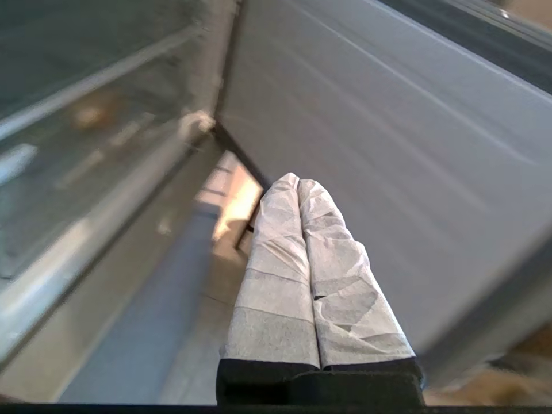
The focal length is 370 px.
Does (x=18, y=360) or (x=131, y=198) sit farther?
(x=131, y=198)

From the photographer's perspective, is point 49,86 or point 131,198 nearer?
point 49,86

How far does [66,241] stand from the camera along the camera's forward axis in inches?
17.66

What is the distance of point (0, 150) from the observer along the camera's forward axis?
0.314 m

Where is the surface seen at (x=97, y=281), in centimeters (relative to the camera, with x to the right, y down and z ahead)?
(-23.4, 9.7, 48.5)

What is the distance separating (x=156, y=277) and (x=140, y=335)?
9.1 cm

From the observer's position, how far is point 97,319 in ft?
1.460

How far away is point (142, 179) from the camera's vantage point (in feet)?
2.022

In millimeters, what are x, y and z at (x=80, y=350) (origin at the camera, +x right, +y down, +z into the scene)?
(-219, 160, 413)

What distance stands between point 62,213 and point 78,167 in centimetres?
5.5

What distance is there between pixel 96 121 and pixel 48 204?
0.379ft

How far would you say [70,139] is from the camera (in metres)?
0.406

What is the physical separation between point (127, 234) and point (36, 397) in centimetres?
24.3

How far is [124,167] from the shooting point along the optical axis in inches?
21.73

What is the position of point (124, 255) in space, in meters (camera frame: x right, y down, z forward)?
(-0.216, 0.068, 0.529)

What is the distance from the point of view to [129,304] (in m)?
0.492

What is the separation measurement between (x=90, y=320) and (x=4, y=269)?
123 mm

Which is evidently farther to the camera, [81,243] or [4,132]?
[81,243]

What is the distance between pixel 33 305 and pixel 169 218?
24.1 cm

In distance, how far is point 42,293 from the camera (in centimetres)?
41.6

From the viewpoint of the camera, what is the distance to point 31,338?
1.326 ft
